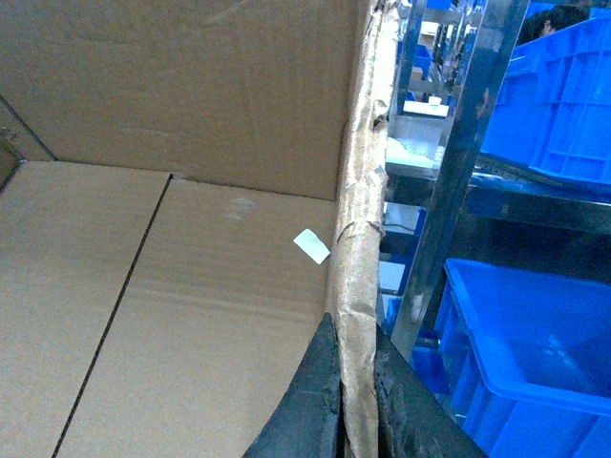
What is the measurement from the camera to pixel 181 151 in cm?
30.1

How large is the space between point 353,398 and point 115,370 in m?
0.234

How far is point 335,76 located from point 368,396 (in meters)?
0.199

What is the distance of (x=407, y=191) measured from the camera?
0.462 metres

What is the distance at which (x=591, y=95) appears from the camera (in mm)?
382

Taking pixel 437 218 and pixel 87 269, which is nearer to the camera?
pixel 87 269

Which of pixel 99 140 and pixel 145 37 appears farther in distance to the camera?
pixel 99 140

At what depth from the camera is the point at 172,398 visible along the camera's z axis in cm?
24.4

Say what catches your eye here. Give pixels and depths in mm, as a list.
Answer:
- small white paper label (311, 245): 302 mm

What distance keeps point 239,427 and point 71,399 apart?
0.361 feet

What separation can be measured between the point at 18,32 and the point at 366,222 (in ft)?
0.873

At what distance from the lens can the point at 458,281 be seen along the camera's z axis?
2.332 feet

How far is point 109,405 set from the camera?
9.49 inches

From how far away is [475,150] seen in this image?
0.400 m

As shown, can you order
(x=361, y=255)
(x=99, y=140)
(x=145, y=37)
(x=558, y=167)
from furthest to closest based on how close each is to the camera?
(x=558, y=167), (x=99, y=140), (x=145, y=37), (x=361, y=255)

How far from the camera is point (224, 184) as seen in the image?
329 millimetres

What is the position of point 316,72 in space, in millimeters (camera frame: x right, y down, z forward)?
(2, -97, 227)

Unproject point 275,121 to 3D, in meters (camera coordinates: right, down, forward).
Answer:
(-0.025, -0.078, 0.261)
